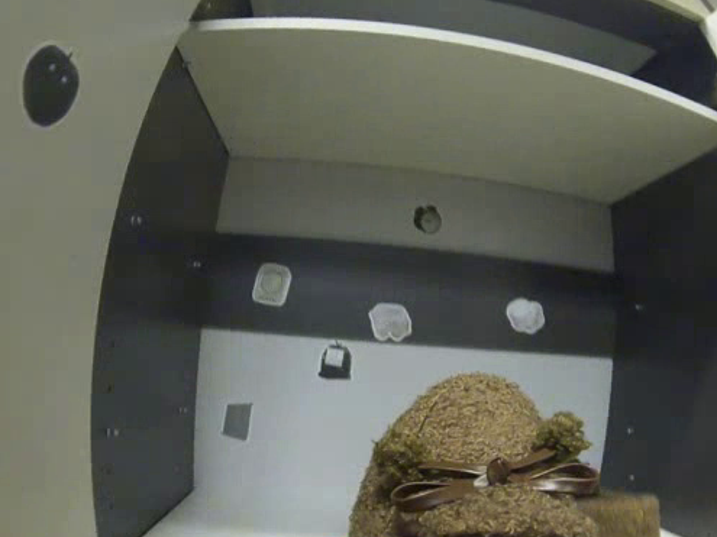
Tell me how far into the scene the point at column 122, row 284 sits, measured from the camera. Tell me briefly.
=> The point at column 122, row 284 sits about 28.0 centimetres away.
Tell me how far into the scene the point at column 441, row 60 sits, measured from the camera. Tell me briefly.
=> The point at column 441, row 60 sits about 32.6 centimetres away.
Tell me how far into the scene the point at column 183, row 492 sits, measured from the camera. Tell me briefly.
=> The point at column 183, row 492 sits about 40.9 centimetres away.
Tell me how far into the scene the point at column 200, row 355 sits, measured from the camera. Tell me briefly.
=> The point at column 200, row 355 sits about 47.7 centimetres away.
